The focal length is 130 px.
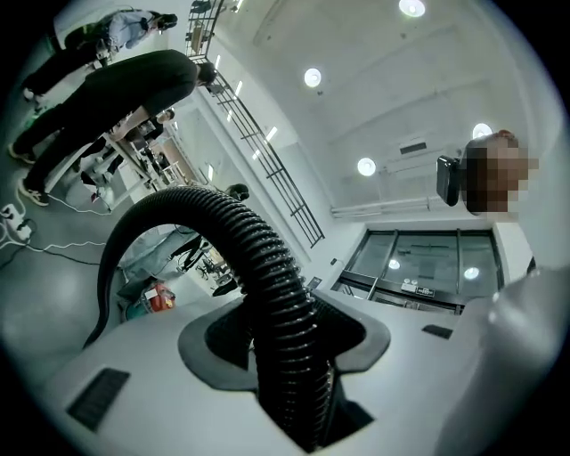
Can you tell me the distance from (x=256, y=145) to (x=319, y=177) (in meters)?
2.583

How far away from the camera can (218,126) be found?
283.0 cm

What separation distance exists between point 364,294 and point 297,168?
4.180 m

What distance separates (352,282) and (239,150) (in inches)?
172.95

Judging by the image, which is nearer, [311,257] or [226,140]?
[226,140]

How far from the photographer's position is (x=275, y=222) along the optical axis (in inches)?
142.69

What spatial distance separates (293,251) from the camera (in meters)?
3.896

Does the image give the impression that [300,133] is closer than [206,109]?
No

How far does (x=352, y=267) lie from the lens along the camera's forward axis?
3520 millimetres

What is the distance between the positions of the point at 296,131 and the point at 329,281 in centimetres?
520.0

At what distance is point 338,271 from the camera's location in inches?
131.42

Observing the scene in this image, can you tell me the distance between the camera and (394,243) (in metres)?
3.156

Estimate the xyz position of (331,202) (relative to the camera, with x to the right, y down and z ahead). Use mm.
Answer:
(1900, -930, 5204)

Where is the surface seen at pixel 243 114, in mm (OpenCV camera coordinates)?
(-1266, -3468, 3402)

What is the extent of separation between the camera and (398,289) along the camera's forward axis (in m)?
2.103

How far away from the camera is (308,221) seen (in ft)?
14.519

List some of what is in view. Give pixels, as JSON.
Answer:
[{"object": "ribbed tube", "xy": [275, 294]}]
